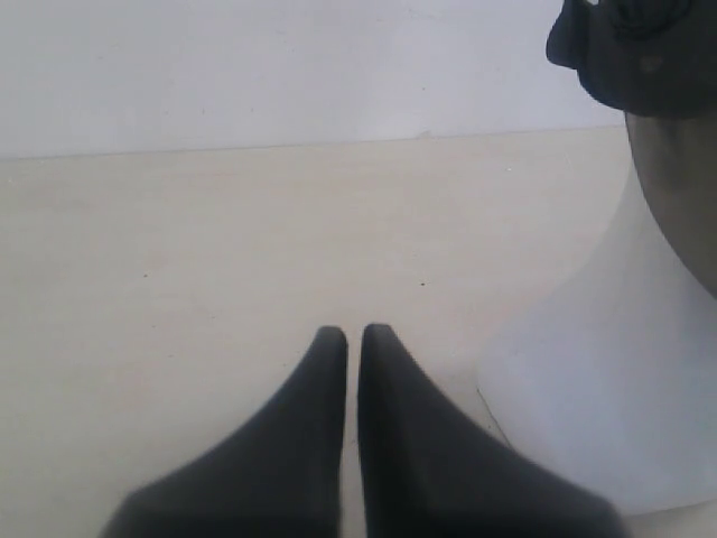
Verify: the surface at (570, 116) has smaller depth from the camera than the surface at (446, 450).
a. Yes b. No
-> b
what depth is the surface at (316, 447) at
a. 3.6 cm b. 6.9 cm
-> b
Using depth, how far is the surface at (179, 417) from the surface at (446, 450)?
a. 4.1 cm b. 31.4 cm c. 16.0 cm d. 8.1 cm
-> b
